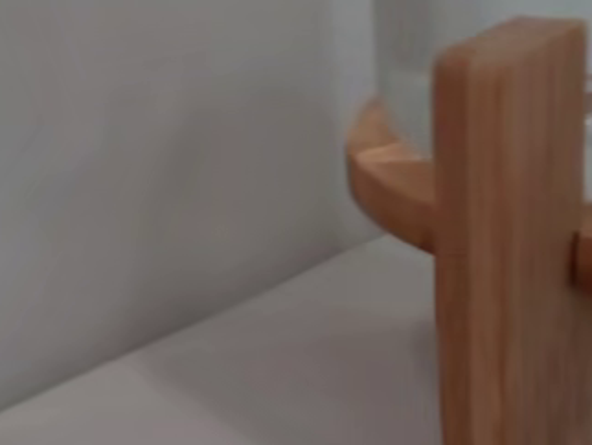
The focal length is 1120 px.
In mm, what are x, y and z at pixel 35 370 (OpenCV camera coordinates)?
(-89, 51, 385)

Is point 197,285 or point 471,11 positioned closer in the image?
point 471,11

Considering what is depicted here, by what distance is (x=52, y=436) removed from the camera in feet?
1.15

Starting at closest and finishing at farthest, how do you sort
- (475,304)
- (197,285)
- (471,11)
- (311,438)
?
(475,304)
(471,11)
(311,438)
(197,285)

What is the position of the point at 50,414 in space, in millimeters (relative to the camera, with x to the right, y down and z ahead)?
(-78, 62, 361)

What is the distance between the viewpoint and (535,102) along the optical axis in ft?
0.63

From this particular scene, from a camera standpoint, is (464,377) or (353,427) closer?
(464,377)

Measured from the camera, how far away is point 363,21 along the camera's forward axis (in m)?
0.45

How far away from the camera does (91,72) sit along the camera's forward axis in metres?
0.37

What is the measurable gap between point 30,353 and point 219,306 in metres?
0.08

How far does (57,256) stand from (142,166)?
1.69 inches

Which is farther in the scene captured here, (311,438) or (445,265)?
(311,438)

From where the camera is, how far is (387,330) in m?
0.40

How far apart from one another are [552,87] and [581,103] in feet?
0.04

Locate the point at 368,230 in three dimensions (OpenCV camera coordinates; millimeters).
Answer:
(32, 4, 485)

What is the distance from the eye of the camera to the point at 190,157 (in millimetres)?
407

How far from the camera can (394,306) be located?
418 mm

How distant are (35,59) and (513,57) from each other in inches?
8.15

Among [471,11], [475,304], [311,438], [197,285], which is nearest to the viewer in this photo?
[475,304]

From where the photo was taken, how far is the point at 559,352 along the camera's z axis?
0.22 meters

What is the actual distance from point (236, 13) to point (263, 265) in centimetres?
10.3

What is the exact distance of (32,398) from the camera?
38.6 centimetres

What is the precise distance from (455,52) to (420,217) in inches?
2.12
